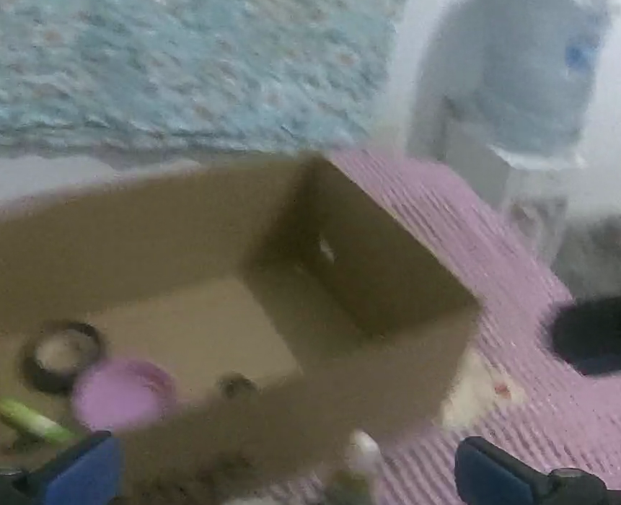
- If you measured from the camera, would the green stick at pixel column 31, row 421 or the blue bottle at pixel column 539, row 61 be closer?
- The green stick is nearer.
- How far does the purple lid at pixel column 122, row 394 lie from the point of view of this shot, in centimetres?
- Looks like 33.4 cm.
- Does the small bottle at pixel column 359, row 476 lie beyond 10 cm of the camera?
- yes
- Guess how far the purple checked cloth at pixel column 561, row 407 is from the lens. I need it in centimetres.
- Around 36.2 cm.
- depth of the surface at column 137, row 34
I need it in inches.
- Somewhere near 34.3 in.
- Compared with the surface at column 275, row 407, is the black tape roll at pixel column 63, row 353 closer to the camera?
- no
